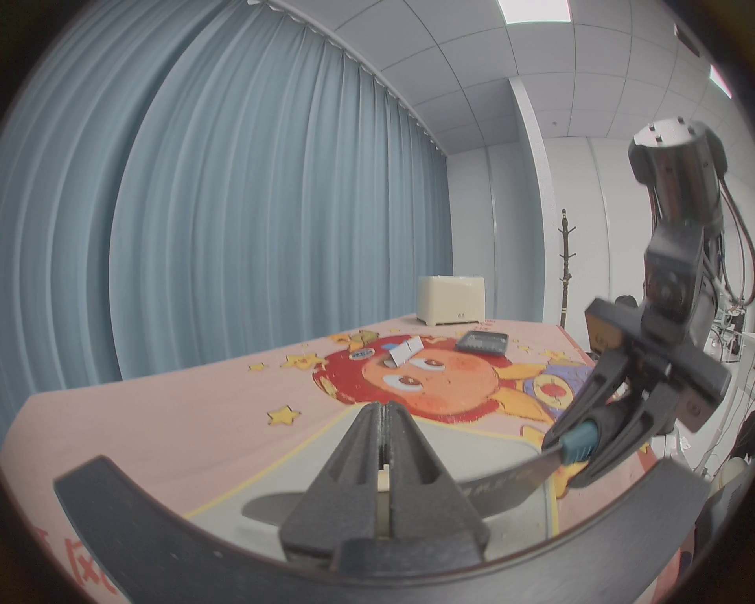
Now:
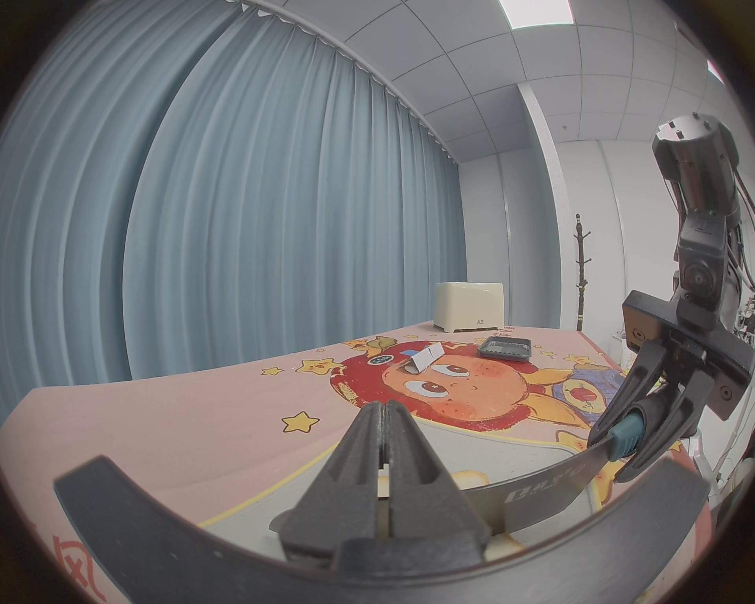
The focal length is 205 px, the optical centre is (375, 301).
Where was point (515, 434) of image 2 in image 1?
[481, 427]
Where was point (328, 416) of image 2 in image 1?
[309, 409]
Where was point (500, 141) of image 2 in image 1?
[489, 135]
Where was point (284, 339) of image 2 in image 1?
[270, 333]
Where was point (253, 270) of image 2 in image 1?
[238, 265]
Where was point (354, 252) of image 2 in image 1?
[339, 245]
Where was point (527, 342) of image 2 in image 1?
[505, 336]
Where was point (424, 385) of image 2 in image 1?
[400, 379]
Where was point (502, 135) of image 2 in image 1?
[491, 128]
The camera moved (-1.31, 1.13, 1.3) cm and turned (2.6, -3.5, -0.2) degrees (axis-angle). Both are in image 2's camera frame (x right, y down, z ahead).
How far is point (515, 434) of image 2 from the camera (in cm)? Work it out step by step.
Same point in image 1: (481, 427)
Lens distortion: too large to triangulate
Estimated depth: about 14.4 cm
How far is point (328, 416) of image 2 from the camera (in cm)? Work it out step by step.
Same point in image 1: (309, 409)
Lens distortion: too large to triangulate
Estimated depth: about 19.5 cm
